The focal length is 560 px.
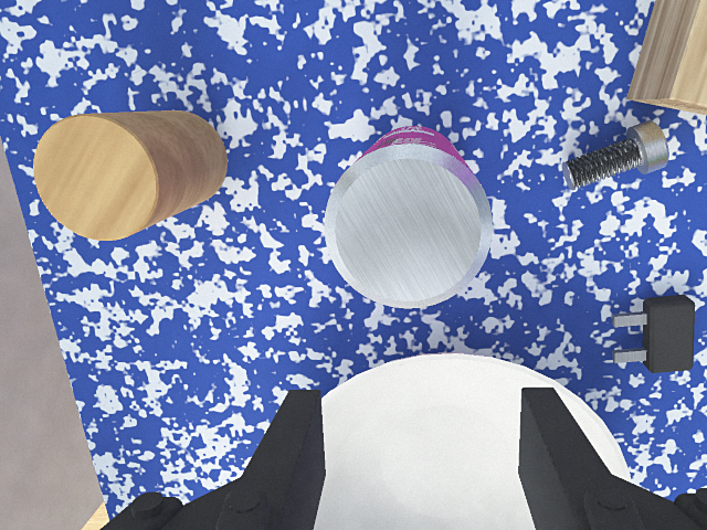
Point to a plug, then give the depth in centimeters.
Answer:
(661, 334), 29.3 centimeters

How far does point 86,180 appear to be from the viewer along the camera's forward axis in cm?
23.2

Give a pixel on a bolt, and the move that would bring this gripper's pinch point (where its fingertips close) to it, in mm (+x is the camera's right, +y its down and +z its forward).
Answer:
[621,156], offset (116, -92, 137)

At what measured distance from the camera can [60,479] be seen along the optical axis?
0.780 meters

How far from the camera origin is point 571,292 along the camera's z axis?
307mm

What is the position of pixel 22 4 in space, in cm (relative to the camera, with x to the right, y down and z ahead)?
(-16.7, -13.2, 29.9)

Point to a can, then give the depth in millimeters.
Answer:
[409,221], 170 millimeters

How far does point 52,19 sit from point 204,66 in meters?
0.080

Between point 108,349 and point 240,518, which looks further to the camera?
point 108,349

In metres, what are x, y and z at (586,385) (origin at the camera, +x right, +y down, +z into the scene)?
(0.138, 0.072, 0.322)

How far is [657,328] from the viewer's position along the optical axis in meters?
0.293

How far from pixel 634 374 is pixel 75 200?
11.87 inches

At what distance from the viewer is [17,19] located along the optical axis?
0.301 metres

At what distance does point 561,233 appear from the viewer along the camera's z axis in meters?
0.298

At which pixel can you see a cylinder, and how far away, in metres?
(127, 169), 0.229 metres

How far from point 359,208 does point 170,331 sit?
0.692 ft

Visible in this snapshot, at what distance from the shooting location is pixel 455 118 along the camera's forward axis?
0.288 m

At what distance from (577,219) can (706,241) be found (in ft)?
0.235

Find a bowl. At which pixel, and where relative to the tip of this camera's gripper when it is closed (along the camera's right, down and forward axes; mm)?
(436,445), offset (36, 72, 211)

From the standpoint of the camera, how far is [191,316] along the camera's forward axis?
33.8 cm
